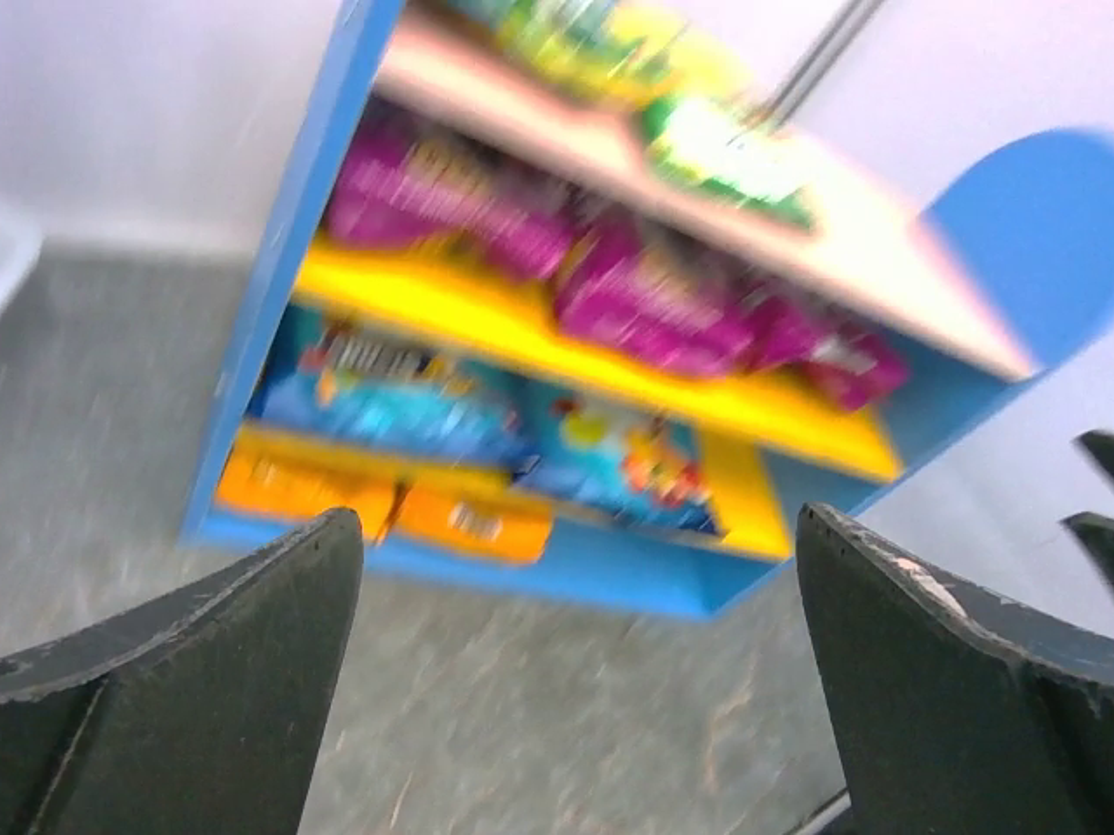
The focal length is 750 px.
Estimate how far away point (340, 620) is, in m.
0.134
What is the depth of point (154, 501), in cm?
56.5
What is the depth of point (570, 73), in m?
0.359
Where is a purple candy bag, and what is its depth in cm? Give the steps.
Location: (646, 300)
Opposite edges: (638, 357), (680, 246)
Size in pixels = √((680 − 638)² + (357 − 246)²) = 119 px
Actual size ≈ 7.8 cm
Distance from the camera = focal length × actual size / size in pixels = 750 × 7.8 / 119 = 49.2 cm
